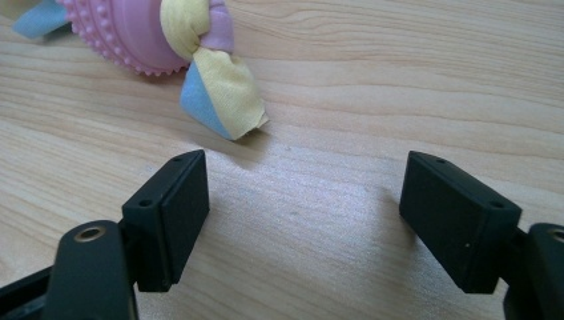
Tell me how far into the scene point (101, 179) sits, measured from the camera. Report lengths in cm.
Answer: About 10.9 cm.
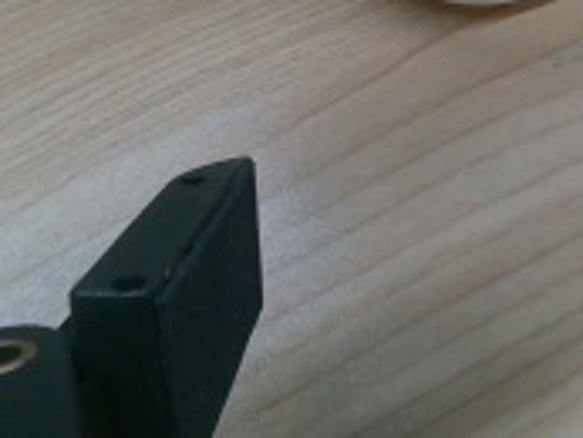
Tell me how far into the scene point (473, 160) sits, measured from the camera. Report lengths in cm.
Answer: About 14.3 cm.
